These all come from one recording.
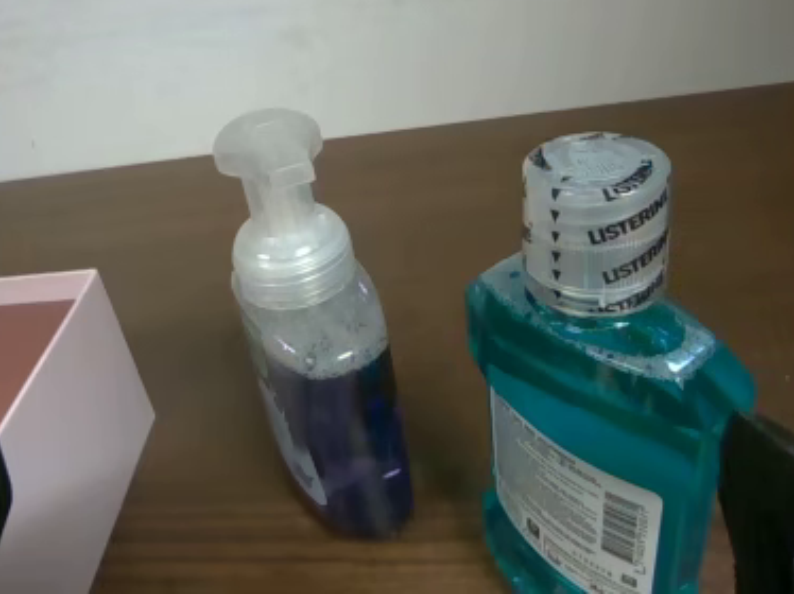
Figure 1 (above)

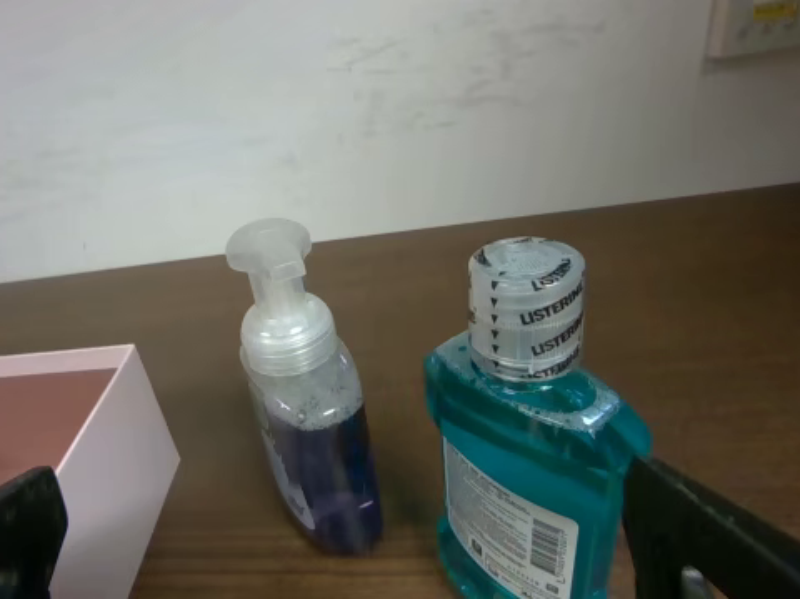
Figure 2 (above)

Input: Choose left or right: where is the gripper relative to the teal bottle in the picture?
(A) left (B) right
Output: A
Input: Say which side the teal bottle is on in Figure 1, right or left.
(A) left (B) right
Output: B
